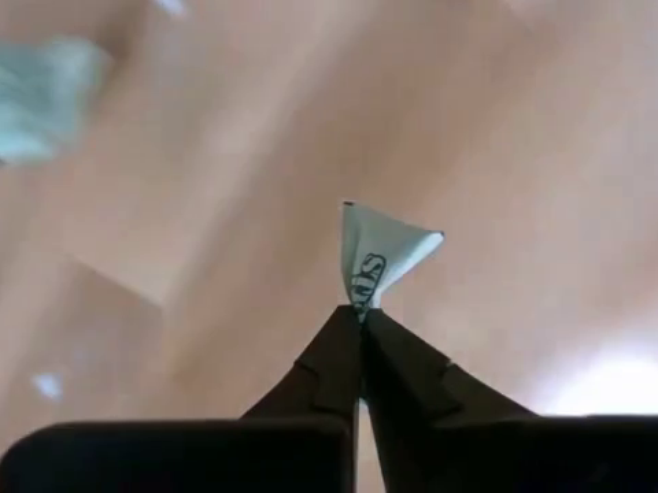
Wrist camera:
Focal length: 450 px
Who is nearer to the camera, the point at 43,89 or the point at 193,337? the point at 43,89
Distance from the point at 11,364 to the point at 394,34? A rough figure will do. 7 inches
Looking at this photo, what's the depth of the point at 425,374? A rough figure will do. 3 inches
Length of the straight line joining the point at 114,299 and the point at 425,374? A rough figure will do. 5 inches
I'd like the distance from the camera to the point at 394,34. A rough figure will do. 5 inches
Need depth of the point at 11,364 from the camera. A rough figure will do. 6 inches
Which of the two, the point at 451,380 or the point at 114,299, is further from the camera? the point at 114,299
